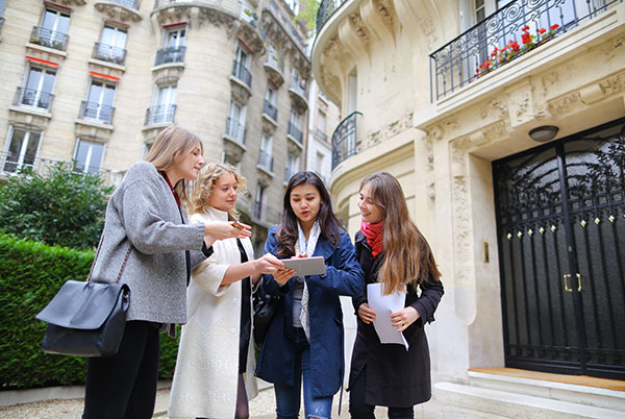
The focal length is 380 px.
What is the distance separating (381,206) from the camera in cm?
255

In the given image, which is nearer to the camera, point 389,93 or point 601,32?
point 601,32

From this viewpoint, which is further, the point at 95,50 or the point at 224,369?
the point at 95,50

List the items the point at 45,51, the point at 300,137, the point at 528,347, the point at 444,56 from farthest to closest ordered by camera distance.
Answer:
1. the point at 300,137
2. the point at 45,51
3. the point at 444,56
4. the point at 528,347

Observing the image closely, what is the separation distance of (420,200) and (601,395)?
137 inches

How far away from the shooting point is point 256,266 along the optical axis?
2045 millimetres

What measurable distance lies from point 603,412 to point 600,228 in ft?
7.41

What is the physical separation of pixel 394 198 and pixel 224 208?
114 centimetres

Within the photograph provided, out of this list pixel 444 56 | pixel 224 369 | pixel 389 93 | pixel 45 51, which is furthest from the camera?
pixel 45 51

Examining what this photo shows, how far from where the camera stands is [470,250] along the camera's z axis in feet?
18.2

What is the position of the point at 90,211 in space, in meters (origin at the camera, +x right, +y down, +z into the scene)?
(-5.78, 0.04, 9.88)

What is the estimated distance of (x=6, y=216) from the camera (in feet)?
29.9

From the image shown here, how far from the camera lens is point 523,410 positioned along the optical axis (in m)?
3.91

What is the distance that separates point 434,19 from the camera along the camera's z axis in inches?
271

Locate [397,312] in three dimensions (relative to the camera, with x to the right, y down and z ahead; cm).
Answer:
(49, 59, 219)

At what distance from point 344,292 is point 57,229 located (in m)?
9.87

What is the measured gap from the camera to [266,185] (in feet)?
71.1

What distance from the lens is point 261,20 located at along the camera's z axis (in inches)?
846

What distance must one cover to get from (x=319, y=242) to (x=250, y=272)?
0.54 metres

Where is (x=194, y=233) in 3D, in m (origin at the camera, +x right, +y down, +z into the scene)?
(-0.56, 0.12, 1.81)

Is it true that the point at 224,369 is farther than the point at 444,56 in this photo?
No

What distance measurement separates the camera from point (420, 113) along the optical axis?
249 inches

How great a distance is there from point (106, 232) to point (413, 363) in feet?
6.01
